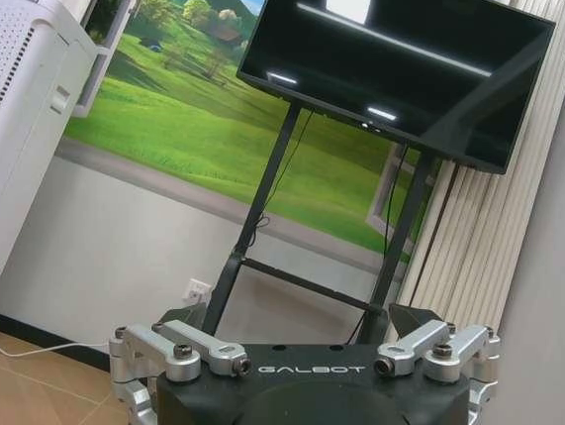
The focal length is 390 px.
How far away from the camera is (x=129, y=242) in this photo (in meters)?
1.446

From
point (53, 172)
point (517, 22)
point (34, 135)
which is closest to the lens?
point (34, 135)

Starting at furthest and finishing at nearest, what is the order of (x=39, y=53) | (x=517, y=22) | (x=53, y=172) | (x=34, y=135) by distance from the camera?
(x=53, y=172)
(x=517, y=22)
(x=34, y=135)
(x=39, y=53)

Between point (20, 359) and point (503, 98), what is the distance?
182.1 centimetres

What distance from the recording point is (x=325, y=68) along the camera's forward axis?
4.208 feet

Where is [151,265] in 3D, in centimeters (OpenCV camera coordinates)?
(-49.2, 19.9, 144.3)

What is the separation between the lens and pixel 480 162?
127.0 centimetres

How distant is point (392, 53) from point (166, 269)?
1105 mm

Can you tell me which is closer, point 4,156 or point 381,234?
point 4,156

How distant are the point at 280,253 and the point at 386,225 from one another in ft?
1.383

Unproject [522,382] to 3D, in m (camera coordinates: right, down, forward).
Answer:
(0.751, 0.533, 1.188)

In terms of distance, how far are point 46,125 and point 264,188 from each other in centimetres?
69.5

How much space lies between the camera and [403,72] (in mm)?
1288

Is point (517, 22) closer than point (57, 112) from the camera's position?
No

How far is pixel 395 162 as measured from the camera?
1.518 m

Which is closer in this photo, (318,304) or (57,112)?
(57,112)

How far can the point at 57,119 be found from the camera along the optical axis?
1.163m

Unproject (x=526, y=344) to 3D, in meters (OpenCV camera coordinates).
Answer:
(0.790, 0.427, 1.234)

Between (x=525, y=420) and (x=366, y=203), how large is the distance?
0.849 m

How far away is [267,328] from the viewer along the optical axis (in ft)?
4.721

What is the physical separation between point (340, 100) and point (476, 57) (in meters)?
0.483

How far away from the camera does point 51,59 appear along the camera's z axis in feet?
3.416

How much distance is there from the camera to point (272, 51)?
4.218ft
